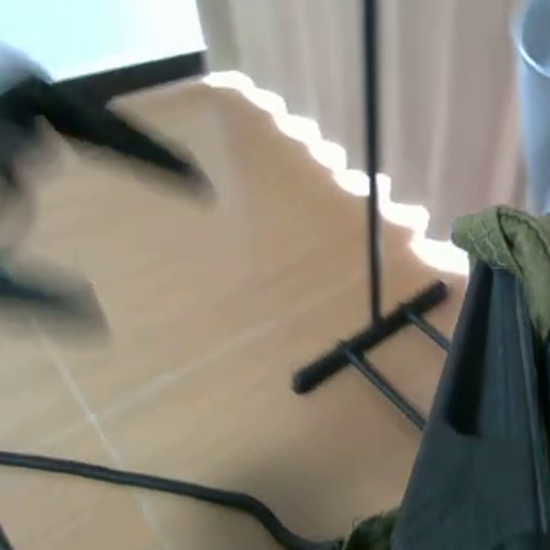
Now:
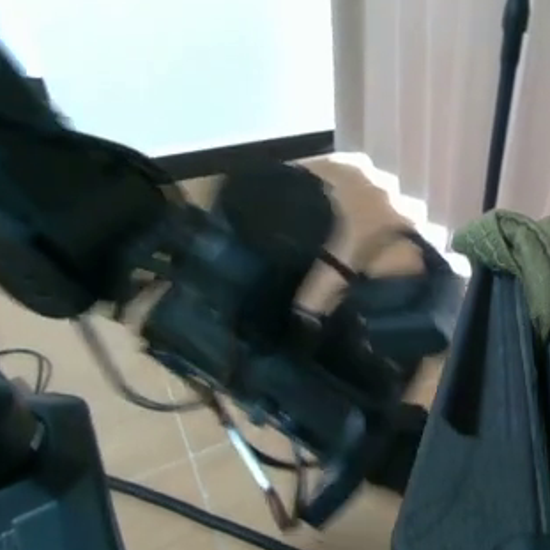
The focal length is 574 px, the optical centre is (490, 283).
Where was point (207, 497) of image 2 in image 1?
[118, 456]
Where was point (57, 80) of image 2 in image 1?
out of view
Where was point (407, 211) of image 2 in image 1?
[297, 132]
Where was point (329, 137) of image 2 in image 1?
[201, 57]
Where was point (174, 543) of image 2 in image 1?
[88, 507]
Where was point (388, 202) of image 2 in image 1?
[274, 124]
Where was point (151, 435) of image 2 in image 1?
[43, 403]
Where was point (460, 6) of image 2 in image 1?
out of view
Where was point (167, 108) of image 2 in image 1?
out of view
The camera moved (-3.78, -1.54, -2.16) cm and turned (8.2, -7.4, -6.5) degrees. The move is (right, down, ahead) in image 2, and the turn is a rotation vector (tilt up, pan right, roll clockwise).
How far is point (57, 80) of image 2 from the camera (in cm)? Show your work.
Match in image 1: out of view, so can't triangulate
Depth ≈ 147.8 cm
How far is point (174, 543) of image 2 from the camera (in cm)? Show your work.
Match in image 1: (88, 507)
Lens distortion: too large to triangulate
Depth ≈ 91.9 cm
